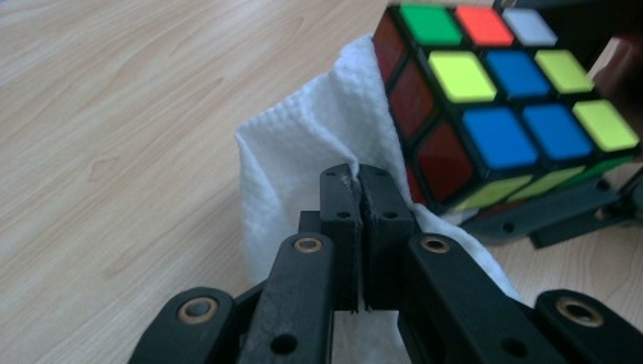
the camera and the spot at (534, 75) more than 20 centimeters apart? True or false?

False

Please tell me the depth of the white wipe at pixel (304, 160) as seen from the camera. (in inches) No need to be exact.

About 4 inches

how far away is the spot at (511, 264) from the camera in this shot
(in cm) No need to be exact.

About 20 centimeters

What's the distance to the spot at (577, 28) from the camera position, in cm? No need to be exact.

About 12 centimeters

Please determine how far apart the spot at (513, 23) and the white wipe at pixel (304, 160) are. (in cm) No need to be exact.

About 8 centimeters

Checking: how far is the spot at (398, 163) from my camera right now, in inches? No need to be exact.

About 4 inches

